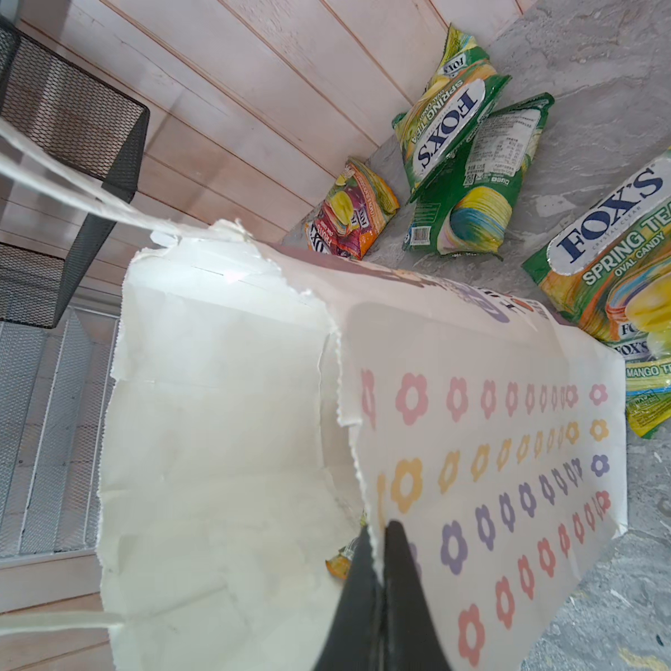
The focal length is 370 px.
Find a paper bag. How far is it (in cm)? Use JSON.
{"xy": [482, 455], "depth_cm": 12.2}
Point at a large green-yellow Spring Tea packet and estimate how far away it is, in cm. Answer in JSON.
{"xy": [456, 103], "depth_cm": 36.3}
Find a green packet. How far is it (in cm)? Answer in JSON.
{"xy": [467, 201], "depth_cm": 35.9}
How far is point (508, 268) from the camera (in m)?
0.356
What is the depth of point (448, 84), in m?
0.383
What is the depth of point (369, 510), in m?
0.080
